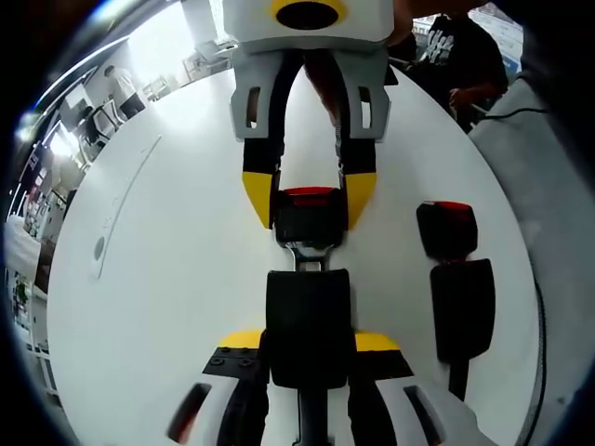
Please identify which of point (415, 253) and point (259, 342) is nearest the camera. point (259, 342)
How far from the camera would you say point (141, 174) is (centimeters)? No need to be exact. Digits only. 22
Which of these is closer to the viewer: point (196, 240) or point (423, 359)? point (423, 359)
Which of point (404, 193) and point (332, 139) is at the greater distance from the camera? point (332, 139)
Distance between point (259, 342) and point (141, 174) please
[centimeters] No need to be exact. Digits only. 31
Please estimate how far point (423, 359) lies from point (332, 139). [centimeters] No need to be exact. Digits only. 23
Point (404, 193) from point (415, 253), distance (centimeters)? No need to be exact. Digits only. 6
